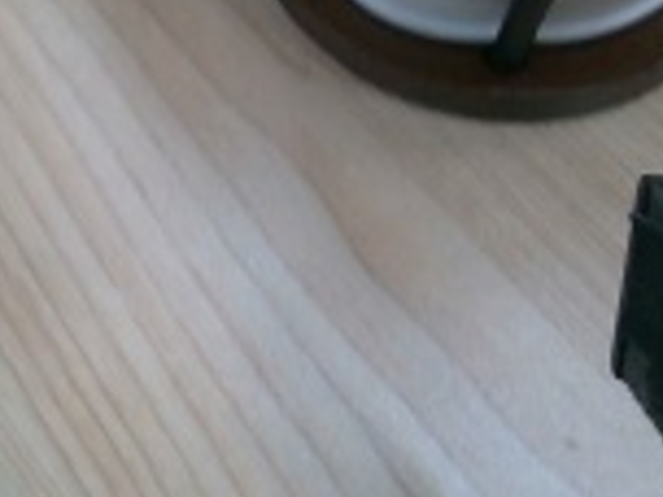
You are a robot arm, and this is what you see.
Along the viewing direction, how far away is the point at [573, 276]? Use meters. about 0.18 meters
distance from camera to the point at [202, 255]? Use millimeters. about 182 millimeters
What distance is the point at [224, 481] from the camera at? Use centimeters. about 17 centimeters
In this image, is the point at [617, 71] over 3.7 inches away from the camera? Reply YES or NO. YES
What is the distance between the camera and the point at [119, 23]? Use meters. about 0.20 meters
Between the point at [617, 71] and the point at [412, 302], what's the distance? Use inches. about 2 inches
